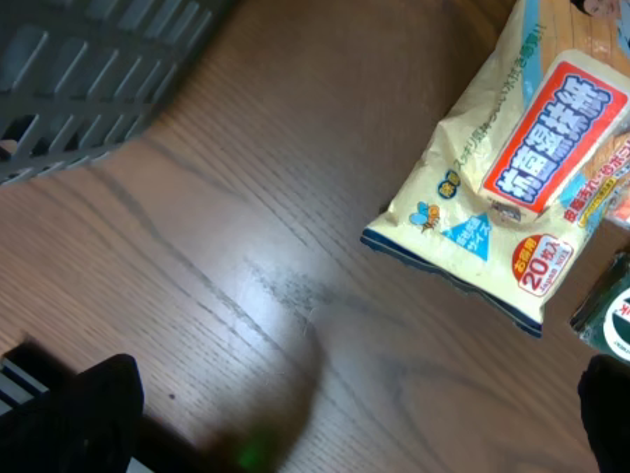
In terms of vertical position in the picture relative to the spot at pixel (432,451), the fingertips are further up.
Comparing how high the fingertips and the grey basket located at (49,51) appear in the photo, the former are lower.
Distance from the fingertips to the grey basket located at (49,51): 16 centimeters.
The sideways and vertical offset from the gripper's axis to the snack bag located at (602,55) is 13 centimeters right and 5 centimeters up.
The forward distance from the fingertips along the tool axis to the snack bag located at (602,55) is 18 centimeters.
